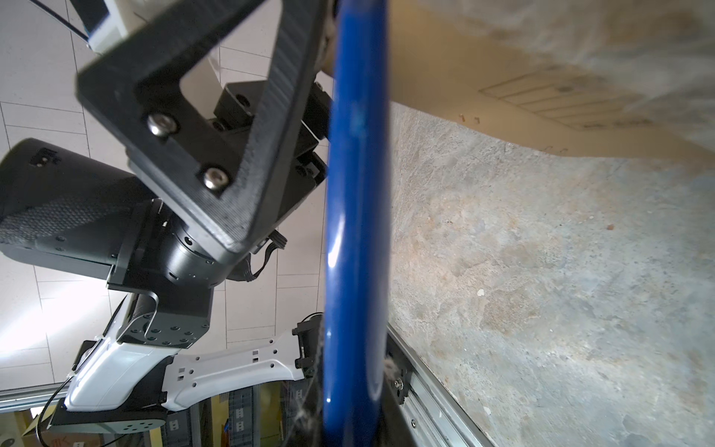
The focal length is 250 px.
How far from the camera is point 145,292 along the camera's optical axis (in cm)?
17.9

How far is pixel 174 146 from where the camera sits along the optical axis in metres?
0.077

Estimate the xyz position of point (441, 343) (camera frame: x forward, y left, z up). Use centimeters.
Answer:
(31.9, -12.3, -12.2)

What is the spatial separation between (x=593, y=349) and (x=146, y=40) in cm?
28.2

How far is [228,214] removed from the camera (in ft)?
0.267

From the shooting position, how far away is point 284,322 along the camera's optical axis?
746 mm

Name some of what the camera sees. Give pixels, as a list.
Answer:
- long blue cutter (356, 232)

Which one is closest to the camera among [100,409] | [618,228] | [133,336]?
[618,228]

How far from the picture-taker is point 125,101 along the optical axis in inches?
2.86

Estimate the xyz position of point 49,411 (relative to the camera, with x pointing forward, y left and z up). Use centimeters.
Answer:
(29.9, 35.5, -18.9)

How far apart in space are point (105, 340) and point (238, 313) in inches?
18.85

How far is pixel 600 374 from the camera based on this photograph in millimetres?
172

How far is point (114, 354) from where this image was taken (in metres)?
0.224

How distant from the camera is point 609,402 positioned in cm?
16.7

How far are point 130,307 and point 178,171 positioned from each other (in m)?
0.188

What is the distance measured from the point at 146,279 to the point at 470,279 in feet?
0.974

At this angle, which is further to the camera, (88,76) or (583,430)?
(583,430)

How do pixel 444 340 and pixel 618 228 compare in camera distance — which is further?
pixel 444 340
